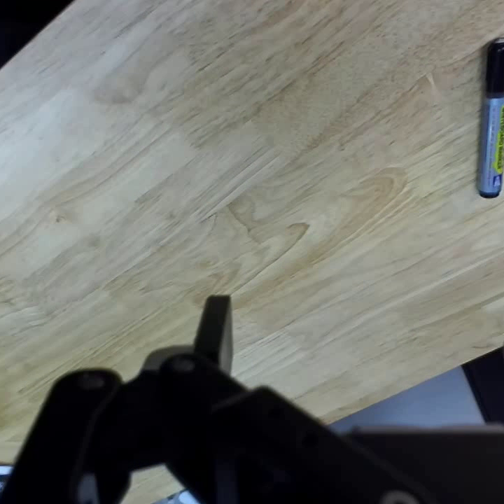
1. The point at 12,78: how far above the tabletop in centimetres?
0.0 cm.
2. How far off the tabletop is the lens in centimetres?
39.2 cm.
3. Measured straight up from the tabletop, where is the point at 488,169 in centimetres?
1.7 cm.
